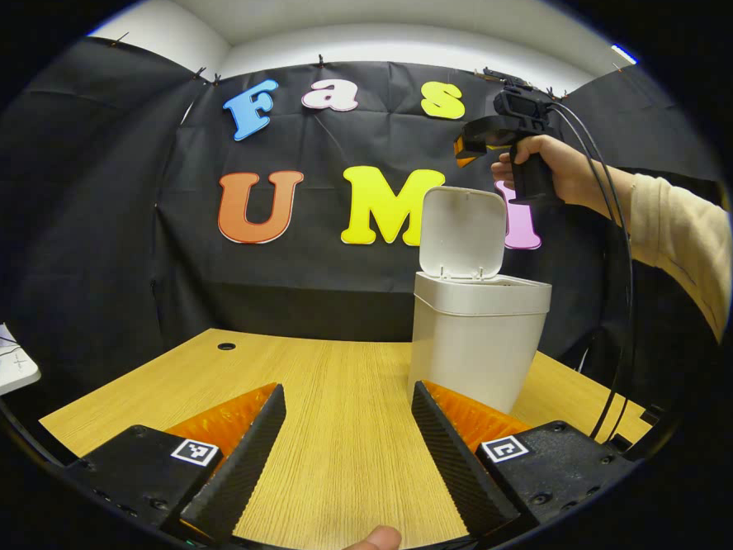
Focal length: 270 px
[request] Looking at this photo, what's the depth of pixel (161, 352)? Round it.
[reply] About 78 cm.
[request] Tell me how far into the scene the wooden table at (329, 471) sits, measured from the camera. Round it.
[reply] About 27 cm.
[request] Distance between the white bin at (478, 339) and the wooden table at (329, 471) please
Round it.
[reply] About 30 cm.
